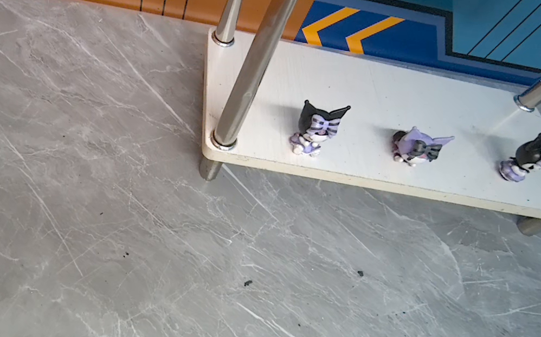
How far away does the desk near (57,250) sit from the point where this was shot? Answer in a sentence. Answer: I'd say 12.9 in.
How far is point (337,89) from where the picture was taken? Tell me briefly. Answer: Approximately 20.8 in.
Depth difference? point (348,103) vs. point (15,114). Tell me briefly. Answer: 5.3 in, approximately.
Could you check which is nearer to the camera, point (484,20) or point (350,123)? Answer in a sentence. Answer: Point (350,123) is in front.
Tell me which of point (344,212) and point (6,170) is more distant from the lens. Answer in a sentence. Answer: That would be point (344,212).
